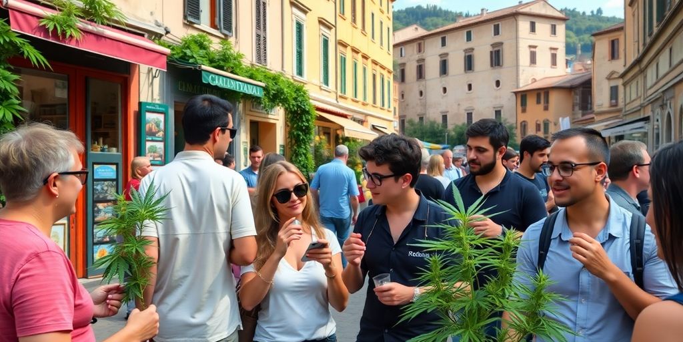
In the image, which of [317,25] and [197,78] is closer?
[197,78]

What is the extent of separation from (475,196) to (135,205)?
254cm

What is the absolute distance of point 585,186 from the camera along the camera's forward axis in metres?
2.71

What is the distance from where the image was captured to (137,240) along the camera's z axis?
271 cm

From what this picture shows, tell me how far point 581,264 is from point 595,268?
0.21m

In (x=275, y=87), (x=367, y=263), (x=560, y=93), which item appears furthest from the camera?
(x=560, y=93)

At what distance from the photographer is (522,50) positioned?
2749 inches

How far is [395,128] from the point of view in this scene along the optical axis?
126 feet

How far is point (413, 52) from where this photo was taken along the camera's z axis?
259 feet

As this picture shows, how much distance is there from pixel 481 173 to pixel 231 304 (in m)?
2.08

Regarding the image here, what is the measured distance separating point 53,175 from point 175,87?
33.1ft

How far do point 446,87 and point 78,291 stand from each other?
75994 mm

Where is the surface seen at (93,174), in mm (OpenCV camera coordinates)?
(-3751, 45, 9359)

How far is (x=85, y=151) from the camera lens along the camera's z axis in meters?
9.14

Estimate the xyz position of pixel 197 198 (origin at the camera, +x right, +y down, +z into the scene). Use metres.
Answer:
(-0.72, 0.14, 3.11)

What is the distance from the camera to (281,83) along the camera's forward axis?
1516 cm

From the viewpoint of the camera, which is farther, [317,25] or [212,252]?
[317,25]

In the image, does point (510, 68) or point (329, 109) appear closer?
point (329, 109)

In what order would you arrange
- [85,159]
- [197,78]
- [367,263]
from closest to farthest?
[367,263] < [85,159] < [197,78]

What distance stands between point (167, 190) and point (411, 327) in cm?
138

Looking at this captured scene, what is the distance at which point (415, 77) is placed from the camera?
79.0m

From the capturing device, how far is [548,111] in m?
67.7

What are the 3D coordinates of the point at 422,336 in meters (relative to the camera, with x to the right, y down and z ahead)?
(0.28, 0.58, 2.17)
